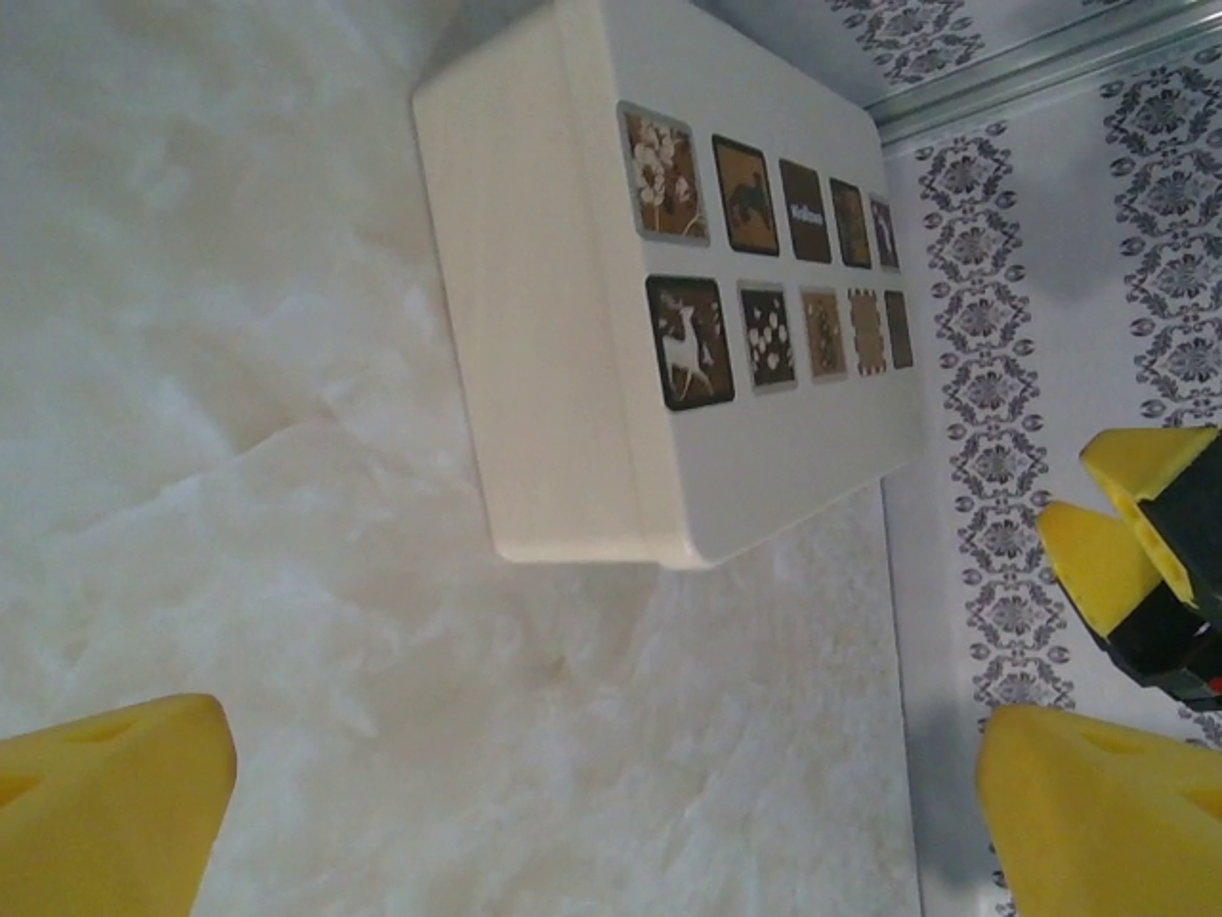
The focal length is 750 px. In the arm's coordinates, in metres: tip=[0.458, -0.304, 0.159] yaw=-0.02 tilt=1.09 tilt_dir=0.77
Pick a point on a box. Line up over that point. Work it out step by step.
Box: at (632, 304)
Going straight down, the gripper lands at: (134, 686)
Offset right in the picture ≈ 0.082 m
Offset up in the picture ≈ 0.103 m
Picture right, in the arm's axes = (cos(yaw), sin(yaw)) = (cos(-0.02), sin(-0.02)) = (1.000, -0.020)
Picture up, in the arm's axes = (-sin(yaw), cos(yaw)) = (0.020, 1.000)
Move = offset right × picture right + offset up × picture up = 0.082 × (1.000, -0.020) + 0.103 × (0.020, 1.000) = (0.084, 0.101) m
New position = tip + move = (0.458, -0.304) + (0.084, 0.101) = (0.542, -0.203) m
Distance to move = √(0.084² + 0.101²) = 0.131 m
Lined up before moving (within 0.02 m)? 0.131 ≥ 0.02, so no
